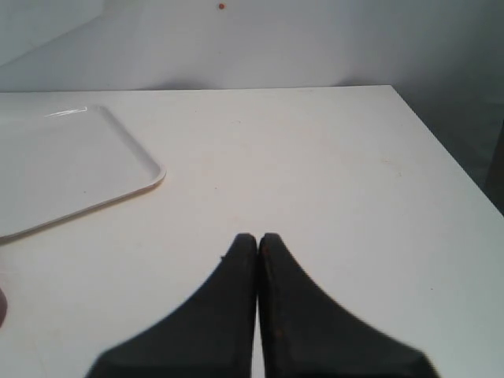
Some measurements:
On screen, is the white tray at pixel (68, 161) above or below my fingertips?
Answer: Above
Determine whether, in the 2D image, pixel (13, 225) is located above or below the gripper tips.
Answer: Above
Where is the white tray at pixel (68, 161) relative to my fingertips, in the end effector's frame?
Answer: Left by 226 mm, down by 83 mm, forward by 365 mm
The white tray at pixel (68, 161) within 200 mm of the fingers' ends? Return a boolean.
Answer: False
